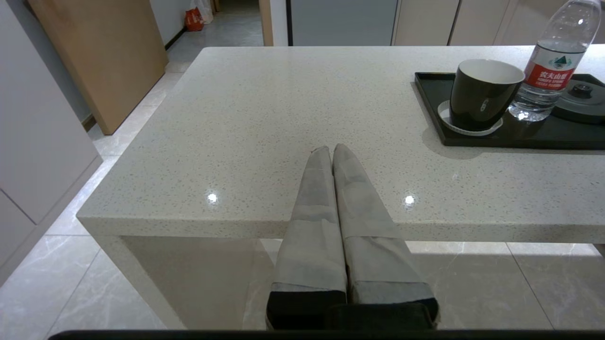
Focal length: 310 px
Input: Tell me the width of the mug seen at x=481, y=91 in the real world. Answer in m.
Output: roughly 0.084 m
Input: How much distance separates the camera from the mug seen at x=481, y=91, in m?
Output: roughly 0.440 m
